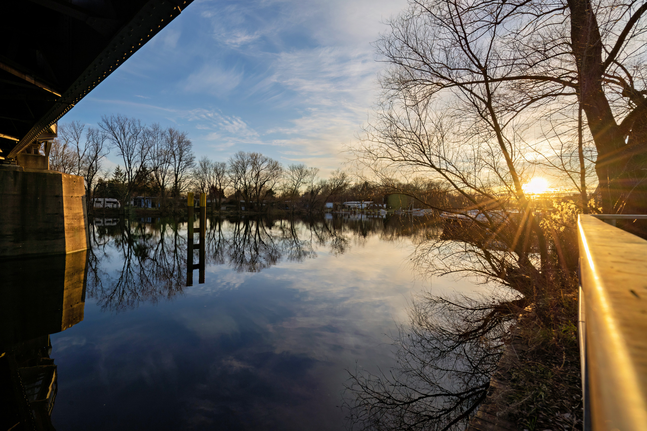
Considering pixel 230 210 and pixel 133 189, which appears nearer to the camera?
pixel 133 189

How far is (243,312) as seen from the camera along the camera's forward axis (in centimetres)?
923

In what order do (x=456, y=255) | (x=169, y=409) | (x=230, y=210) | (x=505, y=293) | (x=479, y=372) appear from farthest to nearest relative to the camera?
(x=230, y=210), (x=456, y=255), (x=505, y=293), (x=479, y=372), (x=169, y=409)

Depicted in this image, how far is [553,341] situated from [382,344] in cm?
317

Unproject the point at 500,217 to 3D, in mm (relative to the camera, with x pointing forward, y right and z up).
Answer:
(9219, 4842, -60)

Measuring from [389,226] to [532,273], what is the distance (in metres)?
32.7

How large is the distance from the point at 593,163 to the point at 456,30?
14.5 ft

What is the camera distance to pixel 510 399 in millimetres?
4141

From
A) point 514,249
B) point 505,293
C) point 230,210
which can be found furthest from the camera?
point 230,210

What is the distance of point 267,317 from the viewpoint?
8883mm

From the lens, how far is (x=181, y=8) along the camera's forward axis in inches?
173

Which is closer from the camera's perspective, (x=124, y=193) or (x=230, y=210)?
(x=124, y=193)

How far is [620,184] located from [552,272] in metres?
2.29

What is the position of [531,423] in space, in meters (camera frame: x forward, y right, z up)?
(3.60, 2.22, -2.22)

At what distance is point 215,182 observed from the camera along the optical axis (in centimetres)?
7338

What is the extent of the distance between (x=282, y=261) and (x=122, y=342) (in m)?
9.79

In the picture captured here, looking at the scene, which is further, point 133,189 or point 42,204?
point 133,189

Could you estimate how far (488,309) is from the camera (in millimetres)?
8820

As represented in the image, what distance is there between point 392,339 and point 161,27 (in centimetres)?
713

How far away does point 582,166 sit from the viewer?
7207 mm

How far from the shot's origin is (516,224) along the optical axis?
28.8ft

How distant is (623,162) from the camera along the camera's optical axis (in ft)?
23.6

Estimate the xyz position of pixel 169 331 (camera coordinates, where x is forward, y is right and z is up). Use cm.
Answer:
(788, -359, -270)
